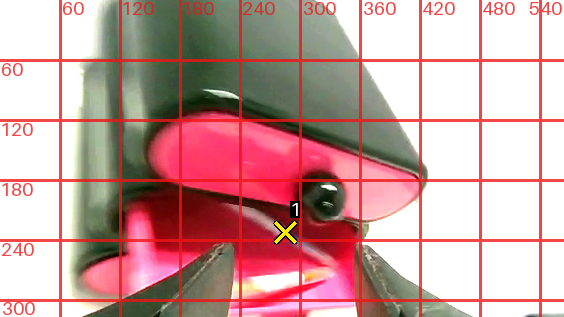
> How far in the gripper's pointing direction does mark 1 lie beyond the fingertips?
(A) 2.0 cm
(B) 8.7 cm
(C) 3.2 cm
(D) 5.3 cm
B
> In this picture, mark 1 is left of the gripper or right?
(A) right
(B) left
B
